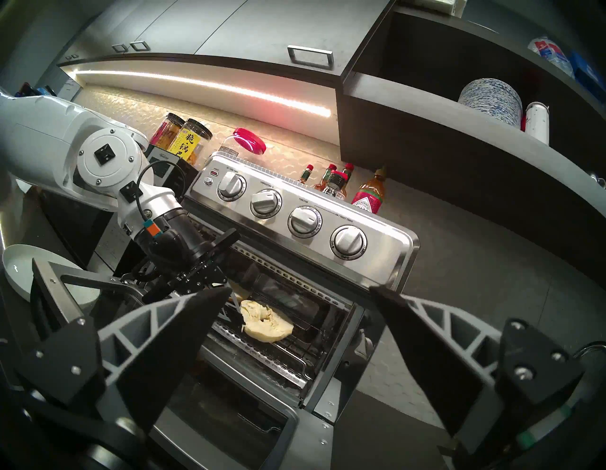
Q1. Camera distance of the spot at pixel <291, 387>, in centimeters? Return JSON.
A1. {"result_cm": 32.3}

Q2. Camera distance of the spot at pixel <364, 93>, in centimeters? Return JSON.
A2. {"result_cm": 47.9}

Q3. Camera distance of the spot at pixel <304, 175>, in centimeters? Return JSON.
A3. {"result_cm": 62.0}

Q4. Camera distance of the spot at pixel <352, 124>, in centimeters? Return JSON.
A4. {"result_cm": 57.4}

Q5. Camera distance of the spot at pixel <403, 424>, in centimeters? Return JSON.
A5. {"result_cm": 50.3}

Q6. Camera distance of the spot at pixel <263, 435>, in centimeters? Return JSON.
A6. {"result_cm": 28.1}

